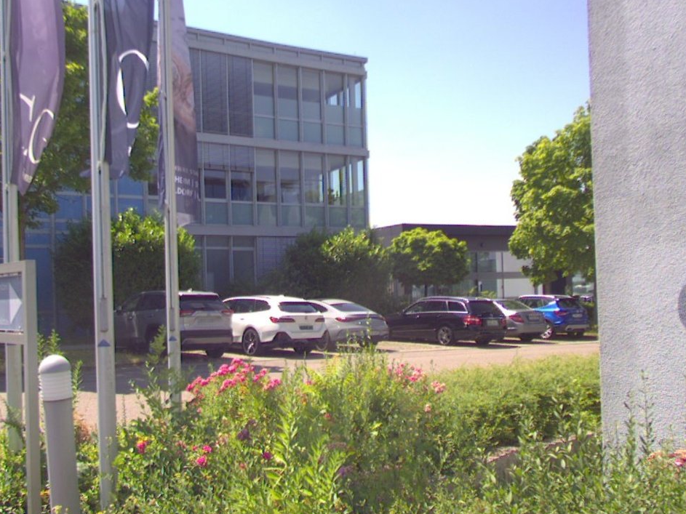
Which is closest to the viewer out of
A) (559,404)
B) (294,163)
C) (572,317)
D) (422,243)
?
(559,404)

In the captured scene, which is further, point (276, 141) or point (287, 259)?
point (276, 141)

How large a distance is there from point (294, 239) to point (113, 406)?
20550 mm

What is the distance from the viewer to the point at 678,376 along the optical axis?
19.6 feet

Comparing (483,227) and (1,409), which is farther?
(483,227)

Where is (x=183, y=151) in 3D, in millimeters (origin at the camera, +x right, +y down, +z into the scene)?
(-1534, -983, 6872)

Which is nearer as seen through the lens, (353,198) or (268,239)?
(268,239)

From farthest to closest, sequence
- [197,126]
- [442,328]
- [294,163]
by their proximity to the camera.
[294,163]
[442,328]
[197,126]

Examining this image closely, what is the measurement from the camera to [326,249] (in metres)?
27.2

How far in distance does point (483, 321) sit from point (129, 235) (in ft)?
36.2

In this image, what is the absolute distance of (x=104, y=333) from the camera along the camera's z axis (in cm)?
429

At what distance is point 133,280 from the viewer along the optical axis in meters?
21.9

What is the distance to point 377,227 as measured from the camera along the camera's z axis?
95.2ft

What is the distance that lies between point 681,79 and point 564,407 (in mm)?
4870

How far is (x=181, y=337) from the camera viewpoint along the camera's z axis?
647 centimetres

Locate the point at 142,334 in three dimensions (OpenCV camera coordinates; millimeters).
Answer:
(-4817, 1796, 16979)

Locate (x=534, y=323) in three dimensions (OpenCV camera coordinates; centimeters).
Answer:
(612, 209, 2399)

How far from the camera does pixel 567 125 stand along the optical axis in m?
28.0

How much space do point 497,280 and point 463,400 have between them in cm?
4416

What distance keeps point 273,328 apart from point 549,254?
1471cm

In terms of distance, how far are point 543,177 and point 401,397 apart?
74.8 ft

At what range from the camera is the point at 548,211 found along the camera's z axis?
95.7 ft

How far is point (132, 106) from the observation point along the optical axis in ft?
15.5
